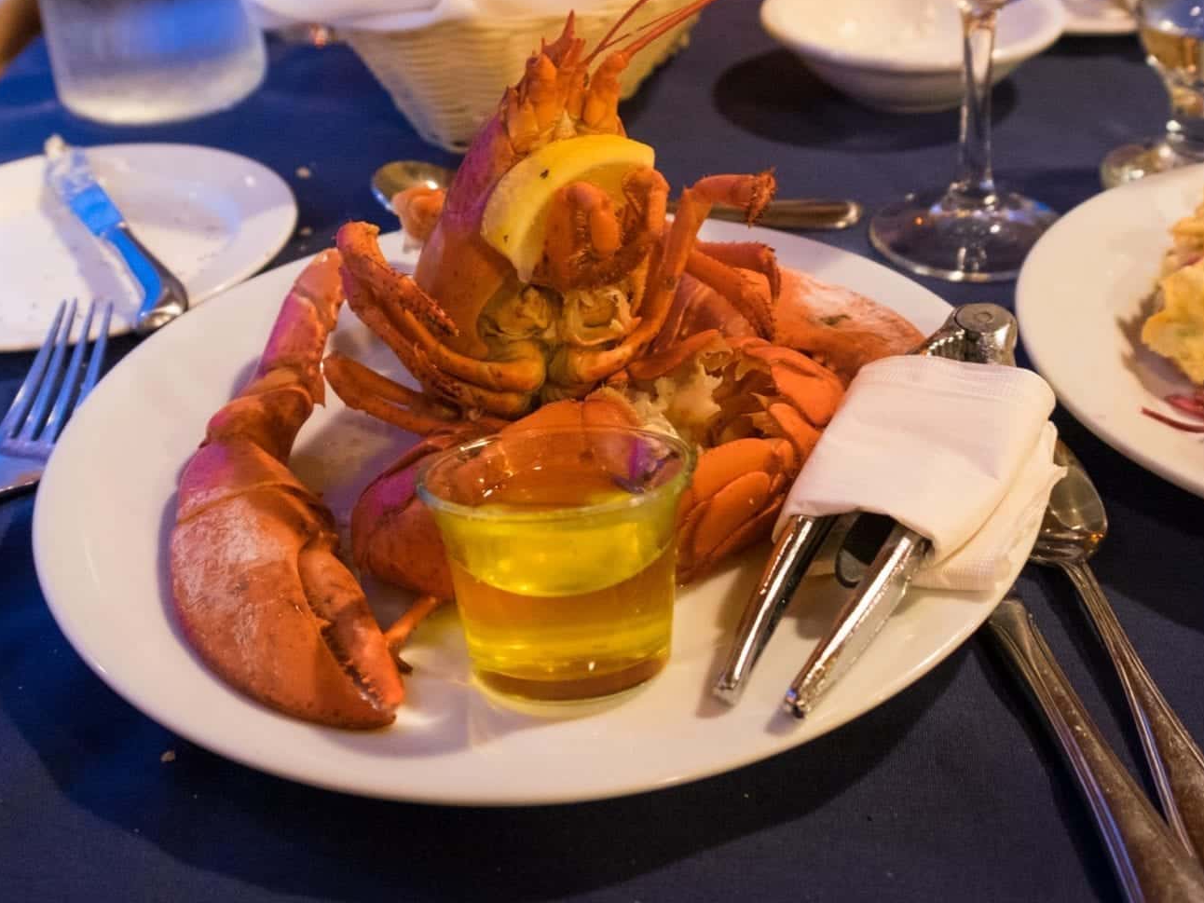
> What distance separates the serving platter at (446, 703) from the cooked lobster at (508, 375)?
It comes to 11 cm.
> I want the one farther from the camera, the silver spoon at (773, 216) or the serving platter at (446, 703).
Probably the silver spoon.
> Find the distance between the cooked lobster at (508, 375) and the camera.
Depth: 53 cm.
